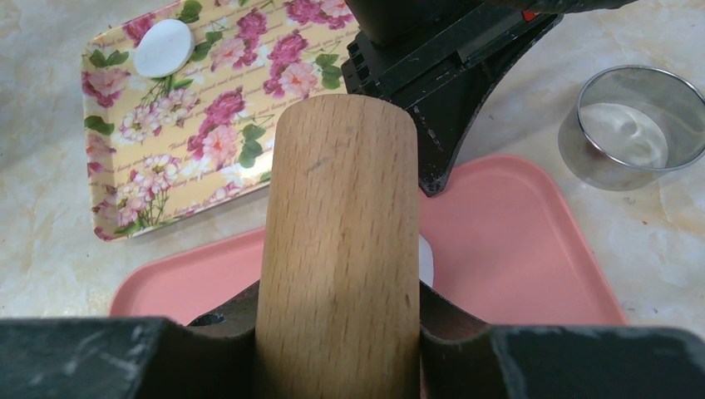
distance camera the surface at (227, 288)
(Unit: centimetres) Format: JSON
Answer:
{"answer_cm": 24.5}
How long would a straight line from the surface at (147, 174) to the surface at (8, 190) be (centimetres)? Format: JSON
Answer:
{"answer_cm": 13.9}
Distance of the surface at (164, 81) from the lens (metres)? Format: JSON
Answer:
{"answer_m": 0.316}
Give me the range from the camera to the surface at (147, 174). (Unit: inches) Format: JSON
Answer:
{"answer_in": 11.3}
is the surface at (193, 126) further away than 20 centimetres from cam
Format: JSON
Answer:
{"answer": true}
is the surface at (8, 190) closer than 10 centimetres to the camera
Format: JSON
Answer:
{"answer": false}
